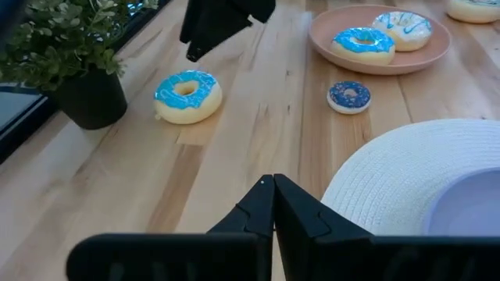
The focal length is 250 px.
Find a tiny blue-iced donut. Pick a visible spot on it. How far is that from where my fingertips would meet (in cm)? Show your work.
Where the fingertips would meet: pixel (275, 187), depth: about 11.0 cm
Tiny blue-iced donut: pixel (348, 97), depth: about 29.0 cm
Forward = object depth - fingertip depth = 29.0 - 11.0 = 18.0 cm
Right of the fingertips: about 10.0 cm
Down from the fingertips: about -7.2 cm
Total distance = sqrt(forward^2 + right^2 + down^2) = sqrt(18.0^2 + 10.0^2 + (-7.2)^2) = 21.8 cm
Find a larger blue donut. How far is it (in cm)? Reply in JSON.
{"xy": [180, 101], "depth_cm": 28.3}
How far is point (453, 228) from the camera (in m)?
0.186
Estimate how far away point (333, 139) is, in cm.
26.8
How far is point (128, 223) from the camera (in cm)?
22.0
